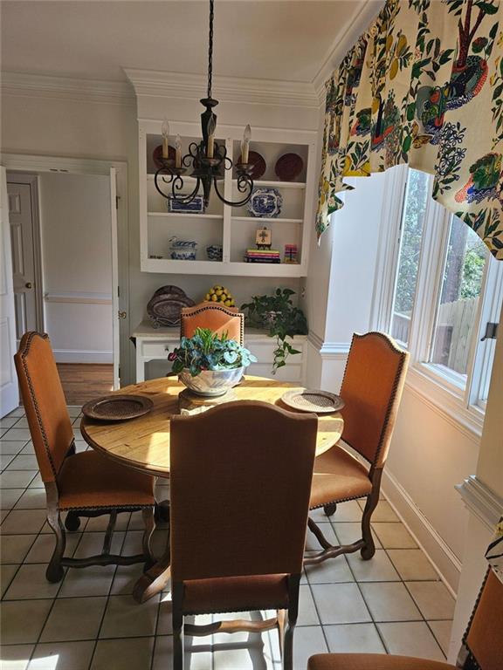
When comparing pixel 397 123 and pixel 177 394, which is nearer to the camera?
pixel 397 123

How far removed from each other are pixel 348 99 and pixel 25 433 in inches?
124

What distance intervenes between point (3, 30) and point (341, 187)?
2.24 meters

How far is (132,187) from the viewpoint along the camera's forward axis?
11.9 feet

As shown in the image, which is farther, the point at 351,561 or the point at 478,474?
the point at 351,561

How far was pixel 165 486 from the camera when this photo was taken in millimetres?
2732

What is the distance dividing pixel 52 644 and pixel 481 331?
2.06 metres

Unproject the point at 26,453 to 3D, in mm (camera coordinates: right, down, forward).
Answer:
(-1544, 812, 2990)

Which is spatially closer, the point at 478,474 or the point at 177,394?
the point at 478,474

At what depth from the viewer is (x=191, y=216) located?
346cm

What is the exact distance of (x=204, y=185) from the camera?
6.40 feet

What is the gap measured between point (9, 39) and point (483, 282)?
10.3 ft

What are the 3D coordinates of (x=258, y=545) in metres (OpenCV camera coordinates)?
(0.02, 0.63, 1.30)

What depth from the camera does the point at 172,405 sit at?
6.59 feet

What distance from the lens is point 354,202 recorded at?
285 cm

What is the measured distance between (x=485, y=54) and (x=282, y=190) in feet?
7.91

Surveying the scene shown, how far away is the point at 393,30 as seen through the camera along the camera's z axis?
187 centimetres

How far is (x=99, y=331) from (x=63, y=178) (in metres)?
1.80

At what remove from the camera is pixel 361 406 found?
7.00ft

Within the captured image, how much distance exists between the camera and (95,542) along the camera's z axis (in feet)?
7.06

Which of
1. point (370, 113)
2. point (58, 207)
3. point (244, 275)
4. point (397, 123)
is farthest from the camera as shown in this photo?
point (58, 207)

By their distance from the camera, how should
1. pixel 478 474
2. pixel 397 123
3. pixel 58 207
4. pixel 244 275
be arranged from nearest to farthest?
pixel 478 474 → pixel 397 123 → pixel 244 275 → pixel 58 207

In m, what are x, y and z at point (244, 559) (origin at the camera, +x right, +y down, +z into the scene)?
(-0.02, 0.67, 1.30)
